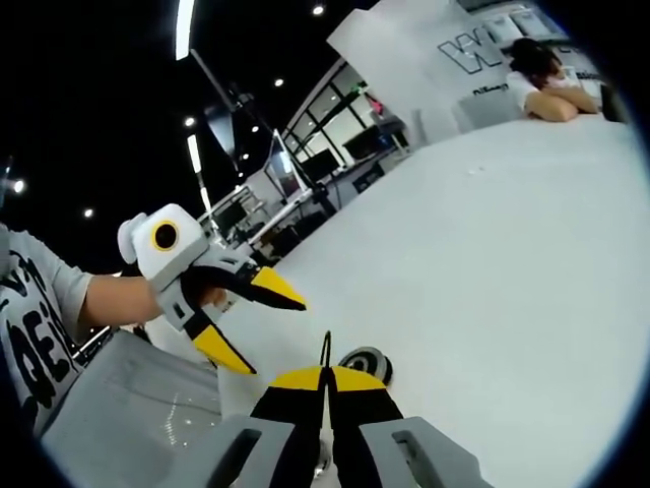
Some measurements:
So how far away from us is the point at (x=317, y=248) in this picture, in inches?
Depth: 19.3in.

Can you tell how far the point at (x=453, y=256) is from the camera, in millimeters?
Estimated at 199mm.

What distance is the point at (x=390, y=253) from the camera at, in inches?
I'd estimate 11.2in.

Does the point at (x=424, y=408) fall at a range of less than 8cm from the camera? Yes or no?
no

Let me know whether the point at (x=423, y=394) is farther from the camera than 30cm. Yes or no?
no

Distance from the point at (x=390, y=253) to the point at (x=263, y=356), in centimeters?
Roughly 21.7cm in a straight line.

